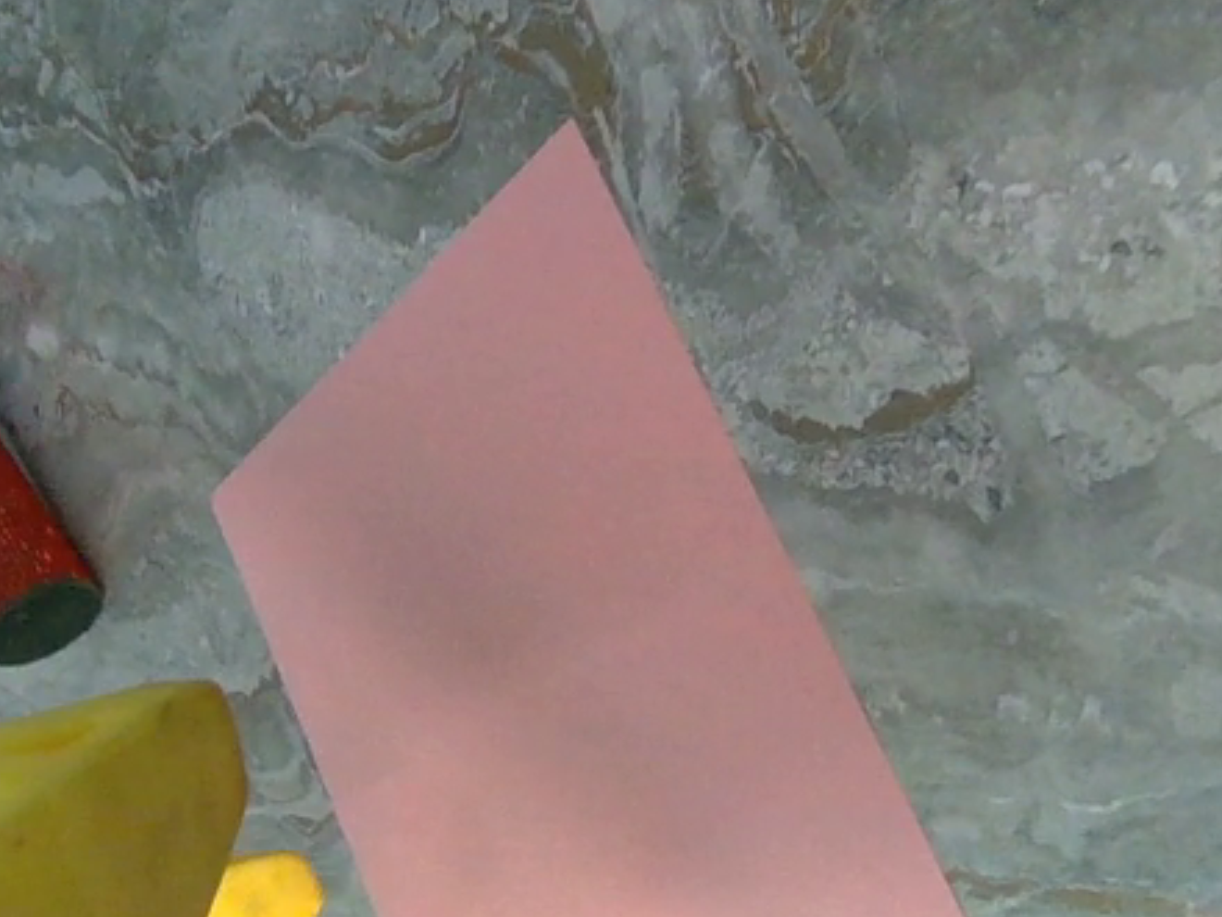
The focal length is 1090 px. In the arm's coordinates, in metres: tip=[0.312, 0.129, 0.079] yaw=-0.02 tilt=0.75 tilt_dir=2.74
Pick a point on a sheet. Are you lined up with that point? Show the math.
Sheet: at (592, 623)
Spot straight below the gripper: (1090, 518)
Gap right in the picture ≈ -0.097 m
Gap up in the picture ≈ -0.043 m
Picture right, in the arm's axes = (cos(yaw), sin(yaw)) = (cos(-0.02), sin(-0.02)) = (1.000, -0.020)
Picture up, in the arm's axes = (-sin(yaw), cos(yaw)) = (0.020, 1.000)
Move = gap right × picture right + gap up × picture up = -0.097 × (1.000, -0.020) + (-0.043) × (0.020, 1.000) = (-0.098, -0.041) m
Target = tip + move = (0.312, 0.129) + (-0.098, -0.041) = (0.214, 0.088) m
Distance to move = √((-0.098)² + (-0.041)²) = 0.106 m
Lined up (within 0.02 m)? 0.106 ≥ 0.02, so no
